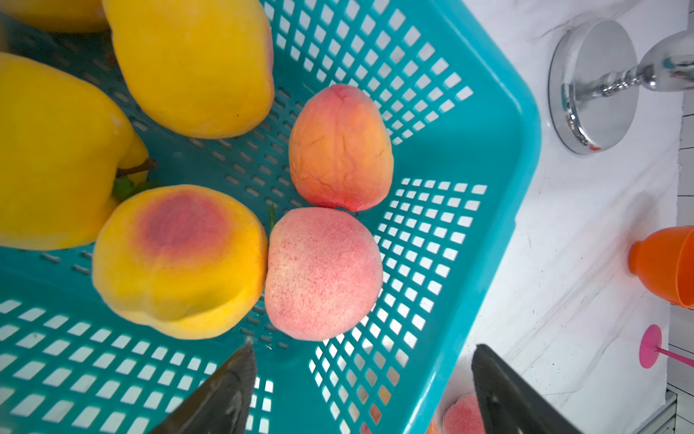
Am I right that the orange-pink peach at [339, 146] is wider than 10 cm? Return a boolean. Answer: false
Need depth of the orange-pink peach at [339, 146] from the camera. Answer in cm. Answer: Estimated at 13.1 cm.
